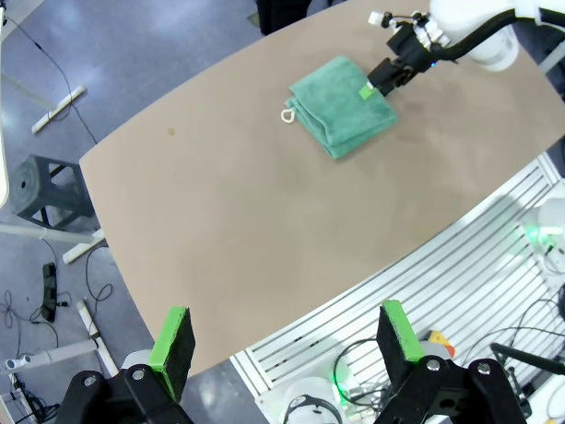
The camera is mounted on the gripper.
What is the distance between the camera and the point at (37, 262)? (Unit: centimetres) Approx. 168.3 centimetres
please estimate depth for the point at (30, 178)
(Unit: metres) Approx. 1.317 metres
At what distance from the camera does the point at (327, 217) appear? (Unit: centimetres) Approx. 66.3 centimetres
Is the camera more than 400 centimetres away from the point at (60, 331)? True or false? False
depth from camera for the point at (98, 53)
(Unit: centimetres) Approx. 189.0 centimetres
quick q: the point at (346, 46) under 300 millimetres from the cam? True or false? False
